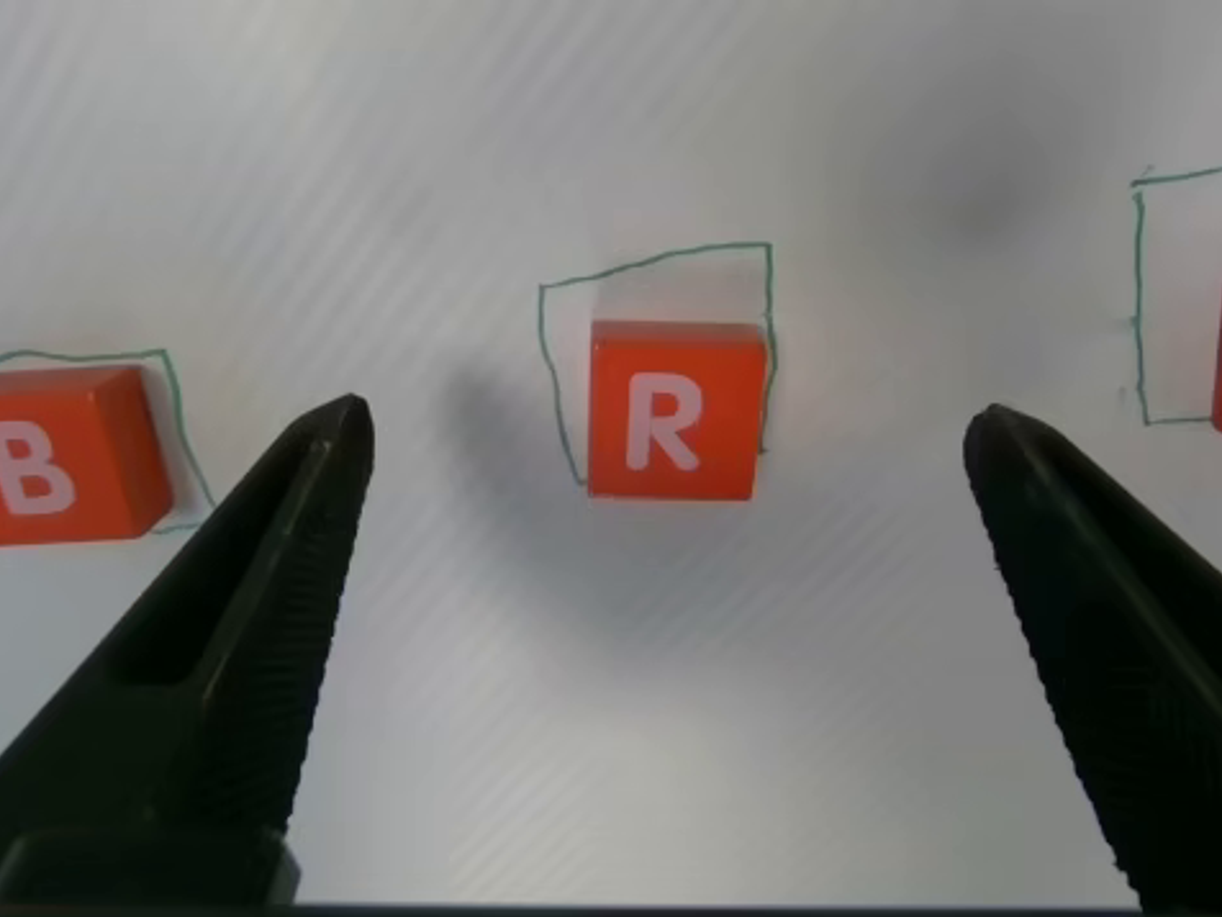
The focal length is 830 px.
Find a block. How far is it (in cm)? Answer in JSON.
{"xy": [44, 435], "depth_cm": 14.2}
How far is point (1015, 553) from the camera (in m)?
0.111
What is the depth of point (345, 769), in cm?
18.7
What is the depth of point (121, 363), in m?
0.152
